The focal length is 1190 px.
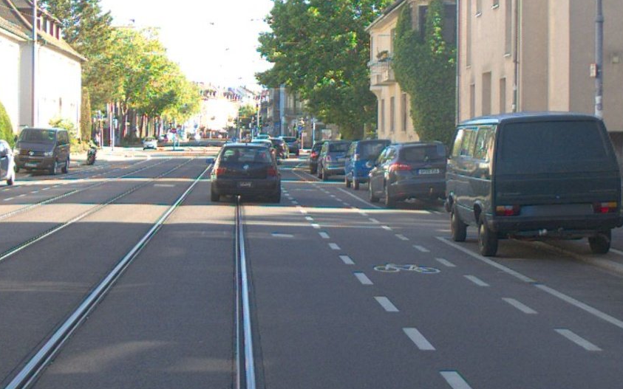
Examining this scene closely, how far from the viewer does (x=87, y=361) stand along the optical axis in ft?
27.6

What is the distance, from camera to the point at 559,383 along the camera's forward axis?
311 inches

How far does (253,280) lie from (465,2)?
25377 millimetres

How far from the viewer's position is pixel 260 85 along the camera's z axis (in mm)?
67421

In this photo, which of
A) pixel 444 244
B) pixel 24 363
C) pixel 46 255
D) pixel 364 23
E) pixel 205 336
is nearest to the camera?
pixel 24 363

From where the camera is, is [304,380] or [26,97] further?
[26,97]

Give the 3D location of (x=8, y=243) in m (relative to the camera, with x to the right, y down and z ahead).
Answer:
(-4.47, 0.69, 17.51)

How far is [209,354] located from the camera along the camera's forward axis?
28.6 ft

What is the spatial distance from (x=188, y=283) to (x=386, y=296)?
2.18 m

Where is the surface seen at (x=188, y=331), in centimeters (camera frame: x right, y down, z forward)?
(-100, 107, 975)

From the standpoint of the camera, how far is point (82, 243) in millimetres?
17504

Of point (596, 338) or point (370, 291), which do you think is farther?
point (370, 291)

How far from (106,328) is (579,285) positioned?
243 inches

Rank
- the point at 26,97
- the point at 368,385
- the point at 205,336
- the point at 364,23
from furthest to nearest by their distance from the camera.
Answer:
the point at 26,97, the point at 364,23, the point at 205,336, the point at 368,385

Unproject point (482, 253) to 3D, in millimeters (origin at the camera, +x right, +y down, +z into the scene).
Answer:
(2512, 818, 17688)

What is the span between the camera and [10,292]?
11.9 metres

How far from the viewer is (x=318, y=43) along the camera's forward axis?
62485 millimetres

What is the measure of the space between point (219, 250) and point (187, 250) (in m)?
0.48

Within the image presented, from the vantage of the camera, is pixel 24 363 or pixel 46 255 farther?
pixel 46 255

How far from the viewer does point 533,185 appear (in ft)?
52.4

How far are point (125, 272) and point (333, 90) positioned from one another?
163 feet

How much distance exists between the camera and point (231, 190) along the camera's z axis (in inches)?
1110

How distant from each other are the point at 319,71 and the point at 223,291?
169ft
